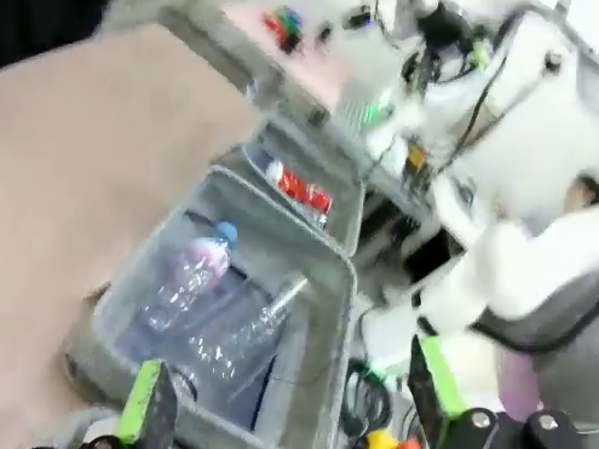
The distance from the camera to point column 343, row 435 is 0.702 metres.
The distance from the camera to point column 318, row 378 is 0.436 metres.
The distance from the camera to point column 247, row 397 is 0.433 metres.
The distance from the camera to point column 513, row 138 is 2.947 metres.
